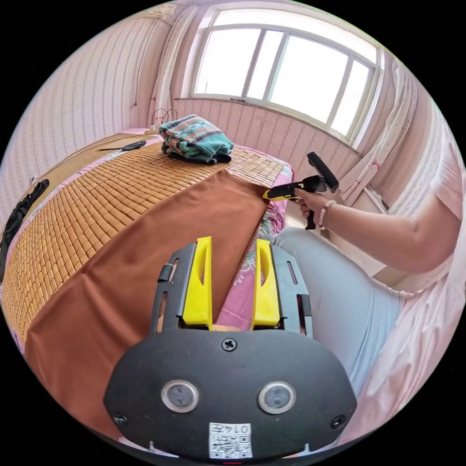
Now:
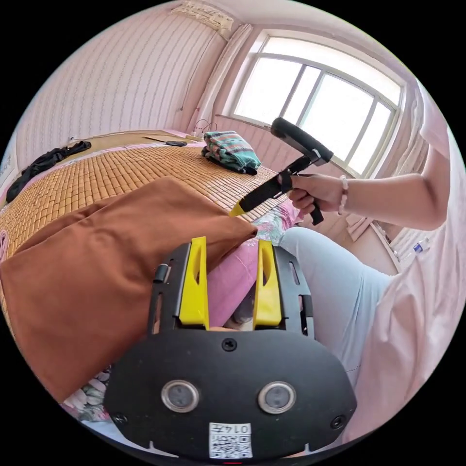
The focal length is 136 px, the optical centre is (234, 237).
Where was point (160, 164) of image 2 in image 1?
[114, 185]
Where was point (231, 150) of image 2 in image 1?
[194, 140]
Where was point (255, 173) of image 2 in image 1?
[228, 159]
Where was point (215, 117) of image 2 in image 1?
[174, 101]
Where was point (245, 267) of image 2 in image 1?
[236, 315]
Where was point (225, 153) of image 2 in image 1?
[187, 145]
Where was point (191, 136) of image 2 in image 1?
[150, 130]
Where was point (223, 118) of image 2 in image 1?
[183, 101]
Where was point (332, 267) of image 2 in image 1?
[338, 296]
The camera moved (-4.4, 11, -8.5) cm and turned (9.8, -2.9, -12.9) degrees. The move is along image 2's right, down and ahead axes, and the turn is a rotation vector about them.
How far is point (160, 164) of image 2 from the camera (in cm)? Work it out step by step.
In image 1: (114, 185)
Lens distortion: too large to triangulate
Estimated depth ≈ 49.7 cm
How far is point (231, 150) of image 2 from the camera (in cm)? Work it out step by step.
In image 1: (194, 140)
Lens distortion: too large to triangulate
Estimated depth ≈ 64.4 cm
